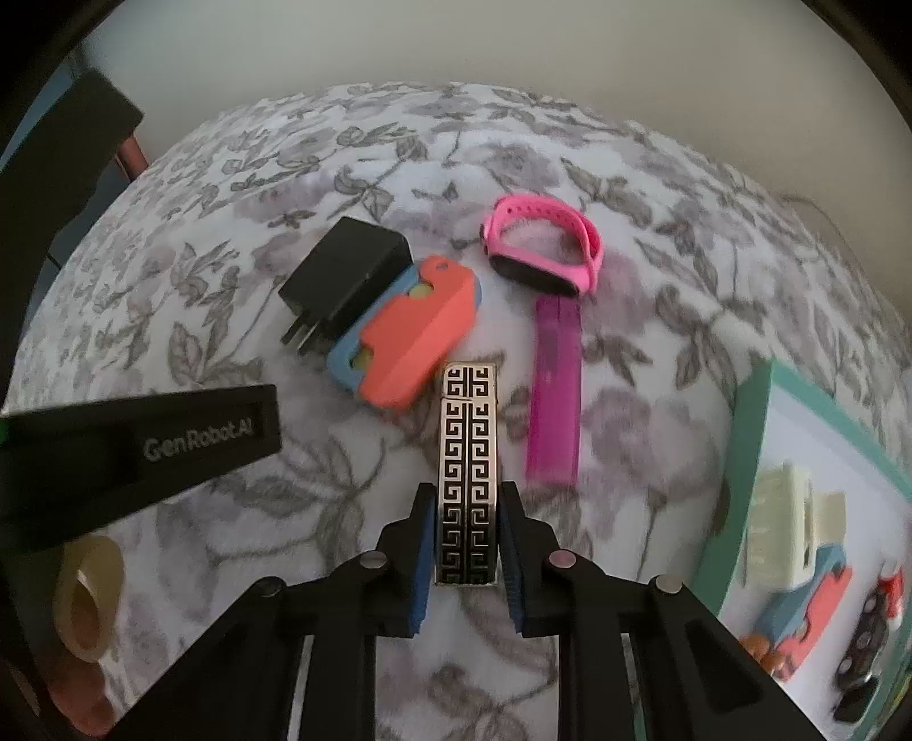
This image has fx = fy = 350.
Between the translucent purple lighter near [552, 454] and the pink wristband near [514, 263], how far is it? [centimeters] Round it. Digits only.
9
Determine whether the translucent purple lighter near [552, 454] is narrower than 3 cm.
Yes
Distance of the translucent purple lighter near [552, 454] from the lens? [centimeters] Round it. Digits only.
13
